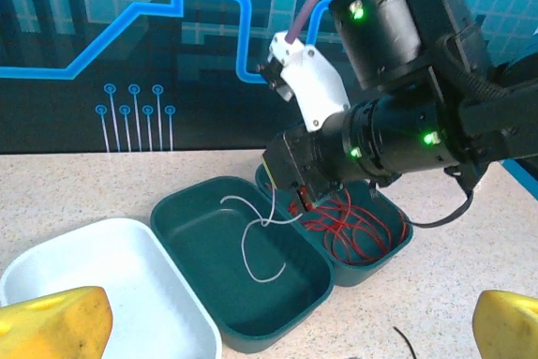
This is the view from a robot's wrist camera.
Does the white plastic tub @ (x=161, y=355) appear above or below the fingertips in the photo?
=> Below.
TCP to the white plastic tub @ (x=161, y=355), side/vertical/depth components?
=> 146 mm left, 296 mm down, 202 mm forward.
